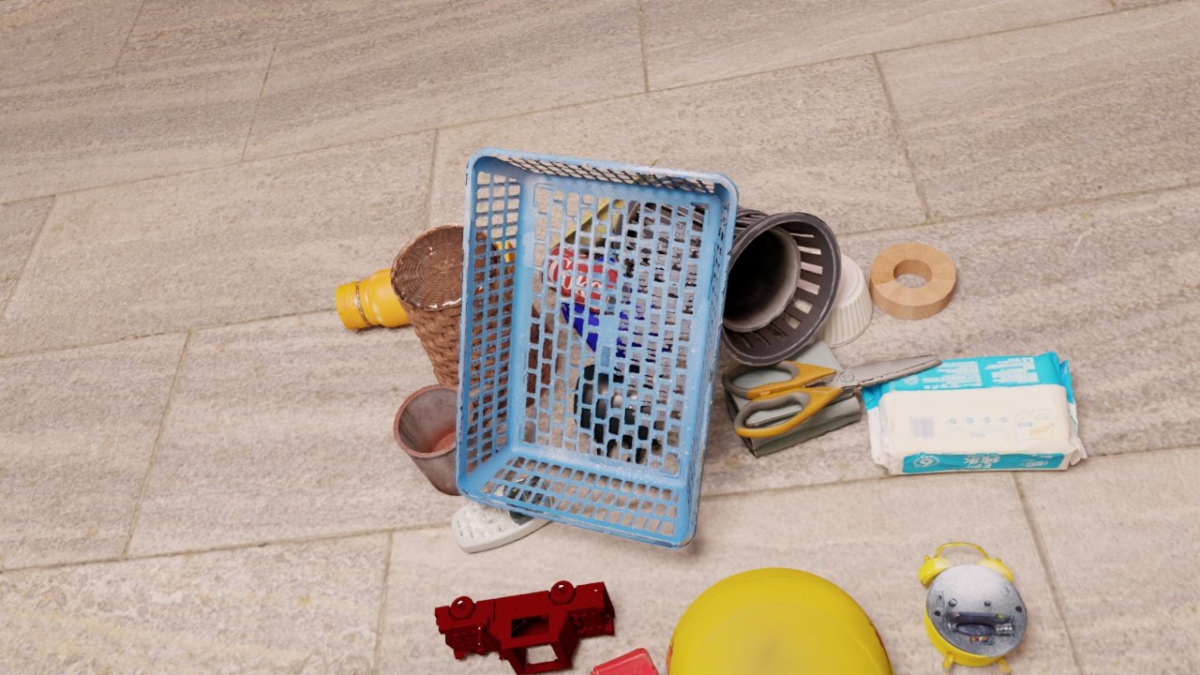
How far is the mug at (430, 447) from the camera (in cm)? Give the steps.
Edges: (438, 384), (441, 492)
Physical span ≈ 12.2 cm
Span in the image = √((441 - 438)² + (492 - 384)²) = 108 px
Focal length ≈ 860 px
Distance from the camera = focal length · physical span / span in the image = 860 · 12.2 / 108 = 97.1 cm
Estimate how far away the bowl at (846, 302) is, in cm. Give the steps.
Edges: (843, 255), (808, 344)
Physical span ≈ 11.1 cm
Span in the image = √((843 - 808)² + (344 - 255)²) = 96 px
Distance from the camera = focal length · physical span / span in the image = 860 · 11.1 / 96 = 99.4 cm
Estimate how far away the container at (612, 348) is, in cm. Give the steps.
Edges: (600, 161), (600, 532)
Physical span ≈ 36.6 cm
Span in the image = 532 - 161 = 371 px
Distance from the camera = focal length · physical span / span in the image = 860 · 36.6 / 371 = 84.8 cm
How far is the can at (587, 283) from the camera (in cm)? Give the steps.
Edges: (550, 251), (616, 289)
Physical span ≈ 8.6 cm
Span in the image = √((616 - 550)² + (289 - 251)²) = 76 px
Distance from the camera = focal length · physical span / span in the image = 860 · 8.6 / 76 = 97.3 cm
